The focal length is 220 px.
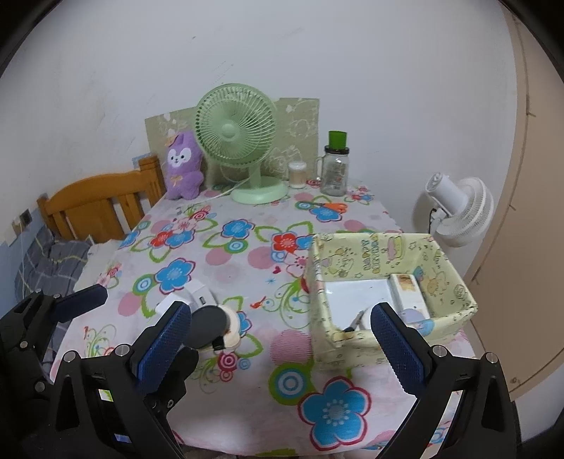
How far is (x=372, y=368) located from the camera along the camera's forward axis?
0.739 ft

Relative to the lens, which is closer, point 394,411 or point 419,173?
point 394,411

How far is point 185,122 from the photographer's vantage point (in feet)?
1.944

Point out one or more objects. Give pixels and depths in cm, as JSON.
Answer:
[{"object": "yellow patterned box", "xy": [391, 282], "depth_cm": 31.2}, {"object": "jar", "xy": [335, 173], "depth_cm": 57.6}]

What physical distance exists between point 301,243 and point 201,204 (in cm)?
34.1

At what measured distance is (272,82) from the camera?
535 mm

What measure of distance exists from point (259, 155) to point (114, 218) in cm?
75.1

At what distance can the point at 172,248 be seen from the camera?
43.9 cm

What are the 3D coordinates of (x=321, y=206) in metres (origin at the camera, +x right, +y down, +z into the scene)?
(0.109, -0.093, 0.564)

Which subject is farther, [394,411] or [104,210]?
[104,210]

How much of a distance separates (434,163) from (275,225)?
2.319ft

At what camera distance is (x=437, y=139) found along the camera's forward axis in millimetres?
608

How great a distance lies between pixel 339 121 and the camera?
2.005ft

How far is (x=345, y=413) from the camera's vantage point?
0.597 ft

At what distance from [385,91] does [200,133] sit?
600 mm

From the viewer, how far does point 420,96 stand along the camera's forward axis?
520 millimetres

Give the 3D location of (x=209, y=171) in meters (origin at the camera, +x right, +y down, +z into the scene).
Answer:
(-0.246, -0.245, 0.704)

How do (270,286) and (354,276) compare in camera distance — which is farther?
(270,286)
